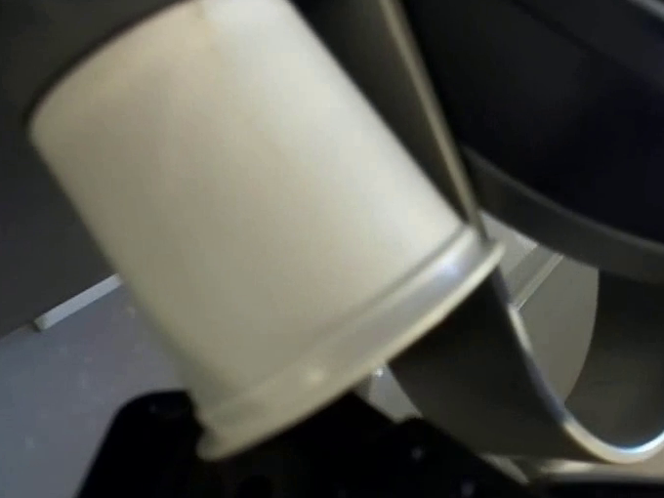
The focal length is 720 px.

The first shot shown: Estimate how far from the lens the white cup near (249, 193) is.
80 mm
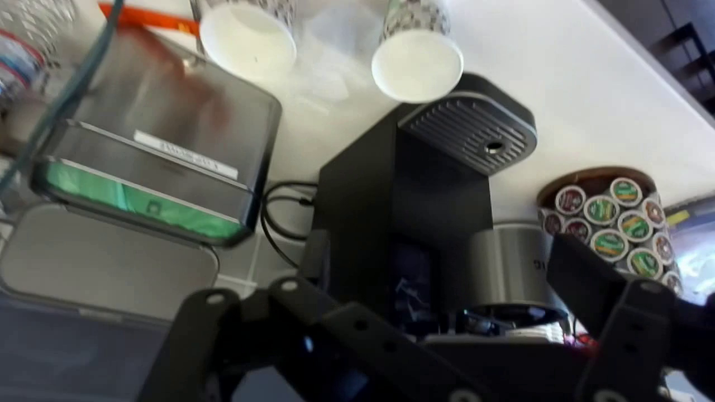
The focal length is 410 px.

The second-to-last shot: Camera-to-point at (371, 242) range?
80 mm
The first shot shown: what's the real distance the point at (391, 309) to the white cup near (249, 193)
20 mm
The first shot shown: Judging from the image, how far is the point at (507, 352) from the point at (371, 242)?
57 mm
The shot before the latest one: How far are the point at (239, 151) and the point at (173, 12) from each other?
16 mm
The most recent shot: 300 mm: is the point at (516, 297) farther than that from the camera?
yes
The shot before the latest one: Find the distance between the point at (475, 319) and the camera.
126 mm
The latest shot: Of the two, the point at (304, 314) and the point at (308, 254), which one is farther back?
the point at (308, 254)
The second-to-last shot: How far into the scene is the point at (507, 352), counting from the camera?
127 mm
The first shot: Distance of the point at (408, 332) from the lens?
78 mm
